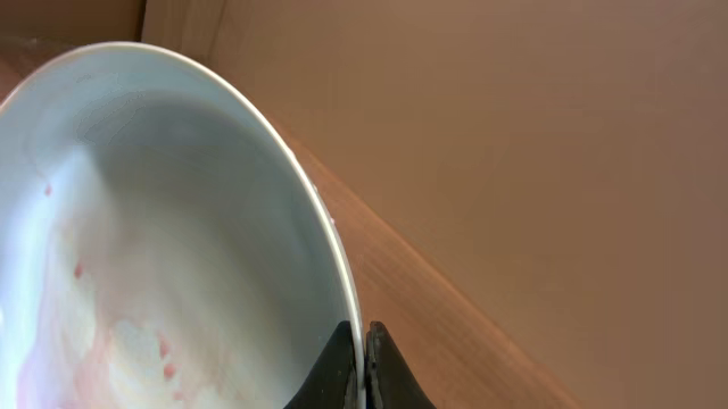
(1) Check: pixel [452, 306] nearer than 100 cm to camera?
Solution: yep
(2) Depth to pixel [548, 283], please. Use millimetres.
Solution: Pixel [548, 283] appears at a camera distance of 421 mm.
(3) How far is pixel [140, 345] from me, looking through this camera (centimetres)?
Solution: From where the picture was taken, pixel [140, 345] is about 13.2 cm away.
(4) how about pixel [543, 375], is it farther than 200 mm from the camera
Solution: yep
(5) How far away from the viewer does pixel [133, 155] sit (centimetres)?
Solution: The z-distance from the camera to pixel [133, 155] is 12.5 cm.
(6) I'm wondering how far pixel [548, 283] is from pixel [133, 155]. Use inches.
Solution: As the crow flies, pixel [133, 155] to pixel [548, 283] is 16.9 in.
